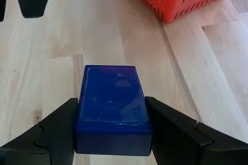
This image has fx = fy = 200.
- grip width for the navy block near <113, 108> (m): 0.032
- the navy block near <113, 108> depth estimate (m): 0.095
